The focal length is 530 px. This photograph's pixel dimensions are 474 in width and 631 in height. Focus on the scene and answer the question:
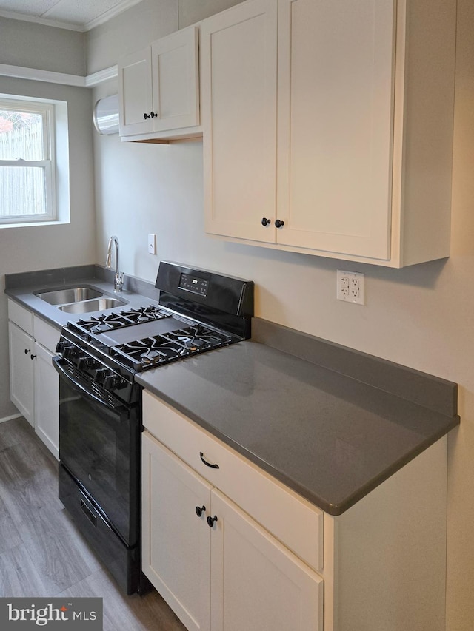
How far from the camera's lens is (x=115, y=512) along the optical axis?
2049mm

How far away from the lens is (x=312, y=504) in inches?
48.2

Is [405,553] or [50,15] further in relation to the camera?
[50,15]

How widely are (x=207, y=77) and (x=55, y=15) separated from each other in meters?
1.65

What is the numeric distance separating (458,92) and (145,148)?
73.3 inches

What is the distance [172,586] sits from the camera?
5.97 ft

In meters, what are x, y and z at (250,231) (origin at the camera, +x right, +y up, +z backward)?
(0.05, 0.29, -1.83)

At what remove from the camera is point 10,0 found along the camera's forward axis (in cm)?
274

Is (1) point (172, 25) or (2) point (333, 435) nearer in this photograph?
(2) point (333, 435)

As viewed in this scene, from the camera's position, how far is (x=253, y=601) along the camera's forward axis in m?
1.44

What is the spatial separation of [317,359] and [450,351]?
53cm

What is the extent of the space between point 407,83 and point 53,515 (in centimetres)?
234

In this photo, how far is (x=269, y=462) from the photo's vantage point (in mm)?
1316

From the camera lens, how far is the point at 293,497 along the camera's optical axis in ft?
4.15

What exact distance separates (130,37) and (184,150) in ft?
2.56

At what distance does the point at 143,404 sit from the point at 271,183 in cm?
87

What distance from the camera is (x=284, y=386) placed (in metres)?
1.77

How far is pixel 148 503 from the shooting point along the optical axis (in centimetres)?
190

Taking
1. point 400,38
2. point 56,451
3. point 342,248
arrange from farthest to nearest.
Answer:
point 56,451 → point 342,248 → point 400,38

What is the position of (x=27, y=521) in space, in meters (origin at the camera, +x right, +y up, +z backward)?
(-0.98, -0.96, -2.48)

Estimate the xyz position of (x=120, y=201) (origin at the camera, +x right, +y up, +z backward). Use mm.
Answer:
(-709, 694, -3232)

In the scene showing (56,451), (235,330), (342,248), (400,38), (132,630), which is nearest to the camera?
(400,38)

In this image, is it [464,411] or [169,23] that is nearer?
[464,411]
